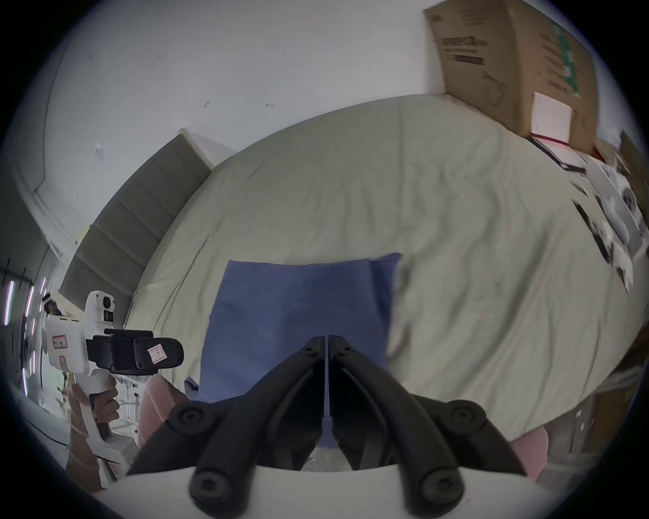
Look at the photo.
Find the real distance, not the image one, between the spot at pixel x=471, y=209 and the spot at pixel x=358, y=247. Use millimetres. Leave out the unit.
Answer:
185
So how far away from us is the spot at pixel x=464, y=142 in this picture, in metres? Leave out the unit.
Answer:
0.315
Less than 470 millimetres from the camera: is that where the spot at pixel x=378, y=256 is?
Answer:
Yes.
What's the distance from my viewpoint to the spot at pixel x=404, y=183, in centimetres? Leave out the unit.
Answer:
30.3
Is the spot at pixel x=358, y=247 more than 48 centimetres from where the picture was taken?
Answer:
No.
